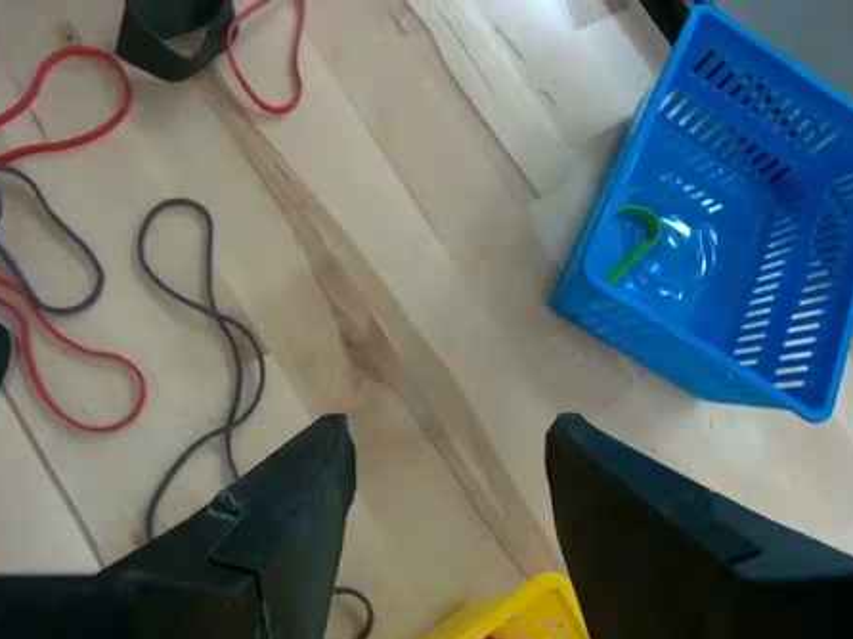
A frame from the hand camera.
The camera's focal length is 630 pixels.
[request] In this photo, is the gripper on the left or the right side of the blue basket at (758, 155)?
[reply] left
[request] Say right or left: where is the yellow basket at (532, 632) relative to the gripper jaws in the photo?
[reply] right
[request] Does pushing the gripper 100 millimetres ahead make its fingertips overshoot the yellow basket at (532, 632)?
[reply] yep
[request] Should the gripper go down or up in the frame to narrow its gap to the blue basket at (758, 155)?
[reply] up
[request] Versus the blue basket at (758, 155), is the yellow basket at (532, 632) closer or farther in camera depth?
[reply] closer
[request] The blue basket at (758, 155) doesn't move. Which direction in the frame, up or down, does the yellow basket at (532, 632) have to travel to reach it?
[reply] up
